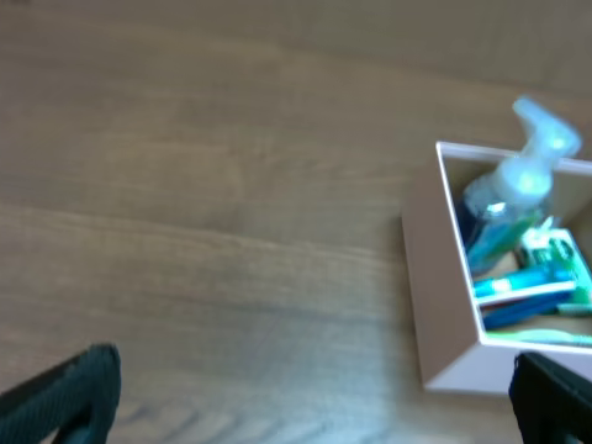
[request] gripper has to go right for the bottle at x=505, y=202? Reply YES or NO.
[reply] YES.
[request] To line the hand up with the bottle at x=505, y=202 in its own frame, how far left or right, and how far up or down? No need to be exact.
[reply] Right: 0.15 metres / down: 0.05 metres.
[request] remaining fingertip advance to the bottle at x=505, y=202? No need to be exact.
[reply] Approx. 0.22 metres.
